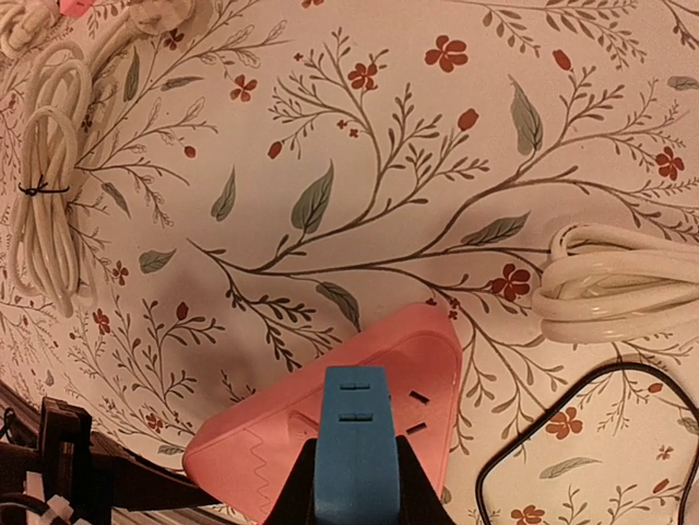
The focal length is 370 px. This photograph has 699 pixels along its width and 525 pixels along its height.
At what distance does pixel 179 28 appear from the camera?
163 millimetres

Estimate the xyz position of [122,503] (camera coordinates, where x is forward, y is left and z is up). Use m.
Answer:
(0.103, 0.087, -0.093)

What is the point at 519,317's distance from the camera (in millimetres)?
140

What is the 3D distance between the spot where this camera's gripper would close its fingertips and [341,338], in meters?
0.07

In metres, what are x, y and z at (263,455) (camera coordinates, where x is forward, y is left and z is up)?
(0.131, 0.035, -0.077)

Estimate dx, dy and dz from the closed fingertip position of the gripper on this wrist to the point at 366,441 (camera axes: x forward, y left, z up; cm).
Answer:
(-1.6, -0.2, 1.2)

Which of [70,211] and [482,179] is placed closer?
[482,179]

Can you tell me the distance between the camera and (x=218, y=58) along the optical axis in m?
0.16

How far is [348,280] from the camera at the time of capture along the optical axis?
0.520 ft

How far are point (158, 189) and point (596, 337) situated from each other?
0.690ft

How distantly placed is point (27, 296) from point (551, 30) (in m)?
0.41

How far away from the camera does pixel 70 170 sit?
182 mm

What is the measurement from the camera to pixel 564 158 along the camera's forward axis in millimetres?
126

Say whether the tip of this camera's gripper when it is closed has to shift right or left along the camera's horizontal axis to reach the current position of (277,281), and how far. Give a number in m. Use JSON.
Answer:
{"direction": "left", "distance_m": 0.035}

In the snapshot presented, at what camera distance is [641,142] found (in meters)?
0.12

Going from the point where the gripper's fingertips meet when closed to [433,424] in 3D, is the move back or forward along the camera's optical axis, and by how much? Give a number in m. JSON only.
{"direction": "forward", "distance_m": 0.037}

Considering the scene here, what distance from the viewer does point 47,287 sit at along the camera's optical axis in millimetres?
199

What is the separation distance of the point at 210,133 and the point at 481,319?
151 millimetres

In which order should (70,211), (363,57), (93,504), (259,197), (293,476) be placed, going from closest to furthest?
(293,476), (93,504), (363,57), (259,197), (70,211)

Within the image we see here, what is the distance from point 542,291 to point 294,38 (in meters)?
0.15

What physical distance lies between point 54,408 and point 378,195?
0.16 m

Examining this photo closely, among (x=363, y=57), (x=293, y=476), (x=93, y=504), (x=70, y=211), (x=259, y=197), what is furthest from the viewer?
(x=70, y=211)

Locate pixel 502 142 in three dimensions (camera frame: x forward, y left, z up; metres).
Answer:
(0.132, -0.059, 0.046)

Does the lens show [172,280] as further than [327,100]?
Yes

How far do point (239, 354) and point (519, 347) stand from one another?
0.13 meters

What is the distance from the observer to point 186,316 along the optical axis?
0.19m

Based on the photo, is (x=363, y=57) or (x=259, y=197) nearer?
(x=363, y=57)
